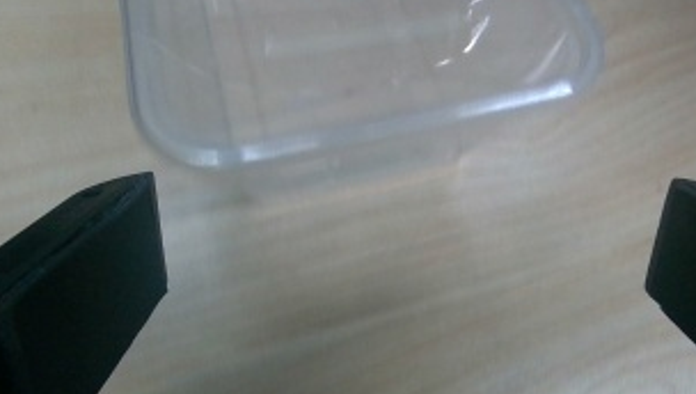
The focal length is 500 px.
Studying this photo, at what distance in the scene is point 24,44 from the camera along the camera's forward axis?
0.191m

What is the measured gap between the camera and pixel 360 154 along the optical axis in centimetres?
18.3

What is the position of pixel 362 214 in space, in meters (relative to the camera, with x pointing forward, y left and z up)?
(0.173, -0.005, -0.006)

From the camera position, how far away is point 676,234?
3.17 inches

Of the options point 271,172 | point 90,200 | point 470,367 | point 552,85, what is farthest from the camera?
point 552,85

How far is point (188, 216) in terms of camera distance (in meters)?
0.169

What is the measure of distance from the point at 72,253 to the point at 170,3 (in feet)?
0.553

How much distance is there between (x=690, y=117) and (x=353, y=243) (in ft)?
0.498

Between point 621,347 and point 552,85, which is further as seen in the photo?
point 552,85

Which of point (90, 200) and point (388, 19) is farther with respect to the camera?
point (388, 19)

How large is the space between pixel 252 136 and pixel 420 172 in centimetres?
6.2

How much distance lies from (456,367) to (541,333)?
31 mm

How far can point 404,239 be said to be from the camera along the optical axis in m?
0.171

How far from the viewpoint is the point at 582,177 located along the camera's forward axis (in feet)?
0.609

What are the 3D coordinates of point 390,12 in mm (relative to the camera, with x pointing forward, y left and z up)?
(211, -18, 80)

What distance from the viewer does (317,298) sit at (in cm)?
16.1

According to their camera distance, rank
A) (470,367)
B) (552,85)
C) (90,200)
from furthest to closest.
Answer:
(552,85) > (470,367) > (90,200)

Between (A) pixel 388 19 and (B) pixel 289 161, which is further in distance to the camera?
(A) pixel 388 19

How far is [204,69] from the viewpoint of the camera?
0.631 ft

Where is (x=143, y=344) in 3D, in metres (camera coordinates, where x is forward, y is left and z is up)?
(0.152, 0.061, -0.044)

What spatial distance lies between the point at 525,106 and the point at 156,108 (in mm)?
143

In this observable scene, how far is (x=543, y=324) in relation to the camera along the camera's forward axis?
6.44 inches

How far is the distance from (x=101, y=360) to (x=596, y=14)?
0.234 m
